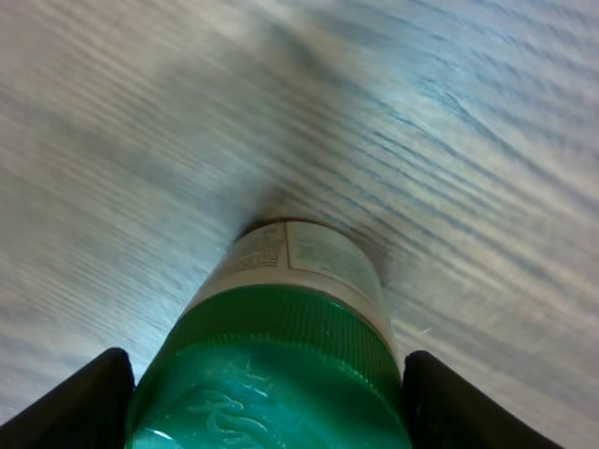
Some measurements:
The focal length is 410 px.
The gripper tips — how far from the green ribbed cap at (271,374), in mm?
It measures 20 millimeters.
